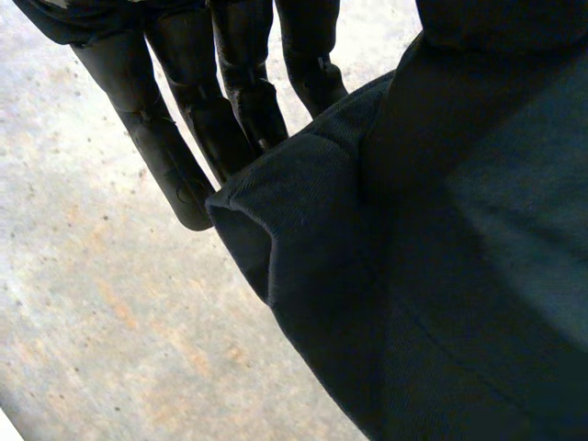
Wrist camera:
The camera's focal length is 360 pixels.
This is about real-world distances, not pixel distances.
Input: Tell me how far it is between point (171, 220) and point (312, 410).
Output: 41.9 cm
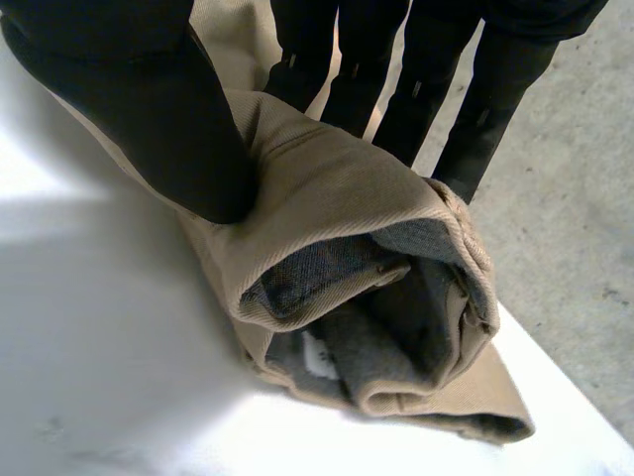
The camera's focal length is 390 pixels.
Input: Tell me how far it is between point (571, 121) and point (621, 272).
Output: 19.2 cm
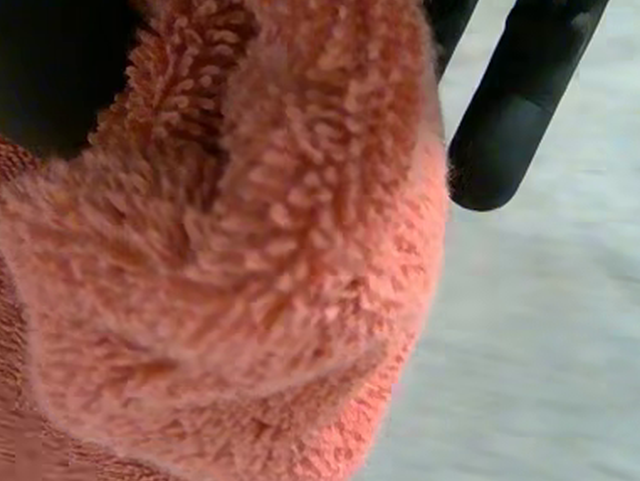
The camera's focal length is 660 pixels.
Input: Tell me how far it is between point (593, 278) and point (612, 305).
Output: 2.4 cm
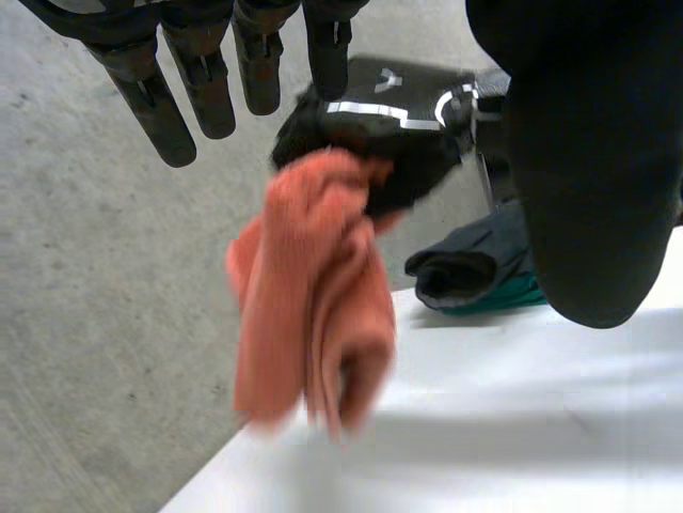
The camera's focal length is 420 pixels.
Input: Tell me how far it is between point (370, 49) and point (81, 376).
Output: 113.3 cm
